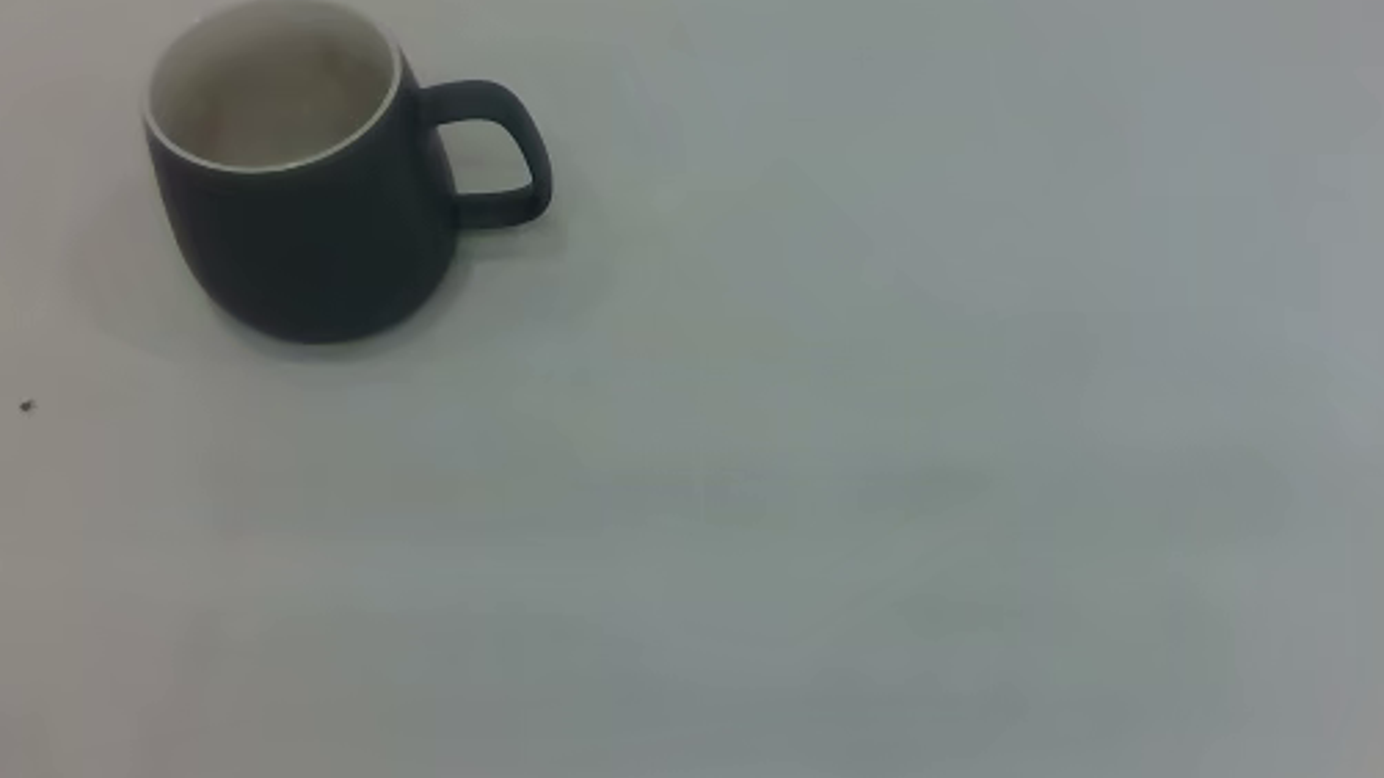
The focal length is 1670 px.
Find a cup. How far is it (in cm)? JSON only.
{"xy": [312, 202], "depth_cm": 51.9}
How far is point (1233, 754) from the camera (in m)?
0.50
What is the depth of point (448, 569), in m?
0.53
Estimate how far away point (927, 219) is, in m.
0.61
